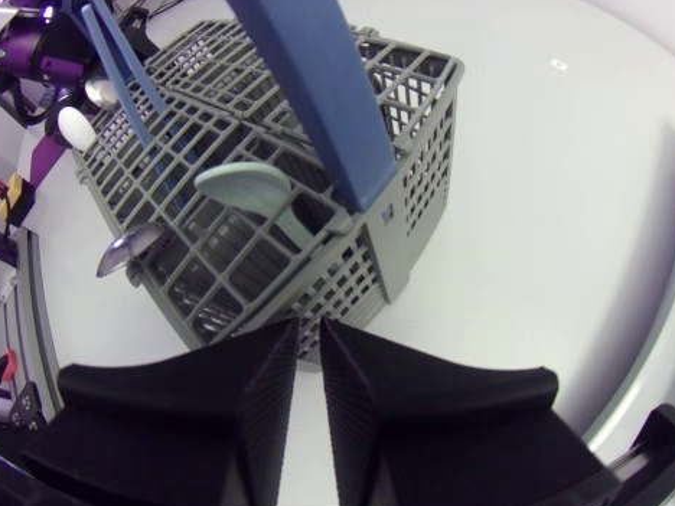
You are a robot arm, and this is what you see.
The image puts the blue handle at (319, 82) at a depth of 7cm.
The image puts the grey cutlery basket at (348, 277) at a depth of 13cm.
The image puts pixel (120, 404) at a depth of 3cm.
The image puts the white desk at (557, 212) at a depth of 20cm.
